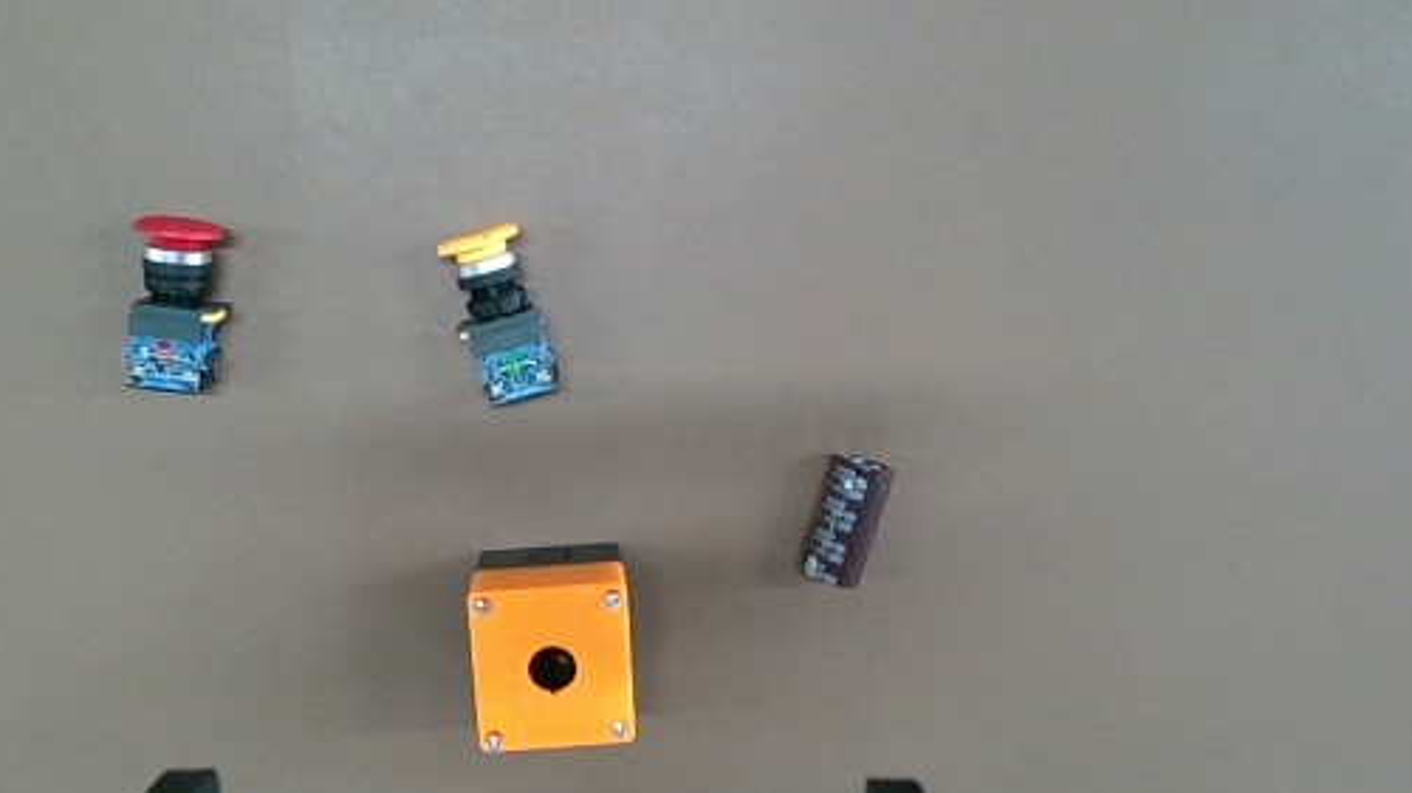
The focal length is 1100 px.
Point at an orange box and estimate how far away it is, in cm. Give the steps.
Position in the image: (546, 608)
Edge pixels: (544, 547), (556, 747)
Span in pixels = √((556 − 544)² + (747 − 547)²) = 200 px
True span ≈ 9.5 cm
Distance = focal length × true span / span in pixels = 1100 × 9.5 / 200 = 52.2 cm
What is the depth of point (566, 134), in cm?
51.5
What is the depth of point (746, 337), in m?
0.538
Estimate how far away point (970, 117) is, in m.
0.524
